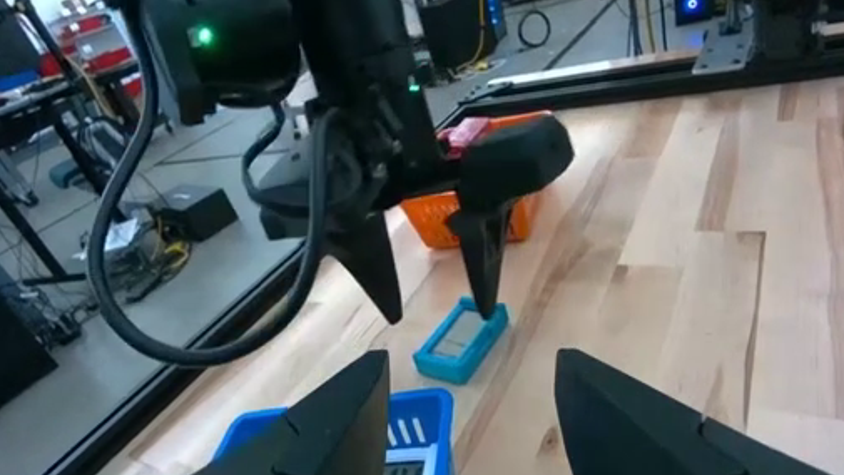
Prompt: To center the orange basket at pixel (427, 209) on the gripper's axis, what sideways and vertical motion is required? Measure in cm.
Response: Aligning the claw with the orange basket at pixel (427, 209) in the end effector's frame takes 1.1cm left and 4.6cm down.

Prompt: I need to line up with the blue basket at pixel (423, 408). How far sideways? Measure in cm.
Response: Measured left/right from the fingertips, the blue basket at pixel (423, 408) sits 1.2cm left.

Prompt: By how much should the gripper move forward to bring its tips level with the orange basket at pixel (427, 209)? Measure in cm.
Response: Moving straight along its axis, the tool tip reaches the level of the orange basket at pixel (427, 209) after 33.7cm.

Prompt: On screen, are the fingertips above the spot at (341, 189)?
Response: No.

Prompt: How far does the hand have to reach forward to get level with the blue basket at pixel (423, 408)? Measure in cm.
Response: The remaining forward travel before the fingers are even with the blue basket at pixel (423, 408) is 11.3cm.

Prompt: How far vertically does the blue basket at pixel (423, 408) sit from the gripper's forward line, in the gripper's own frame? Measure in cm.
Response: In the wrist view, the vertical jog that puts the tool tip in line with the blue basket at pixel (423, 408) is 8.6cm down.

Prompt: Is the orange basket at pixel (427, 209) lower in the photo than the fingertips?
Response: No.

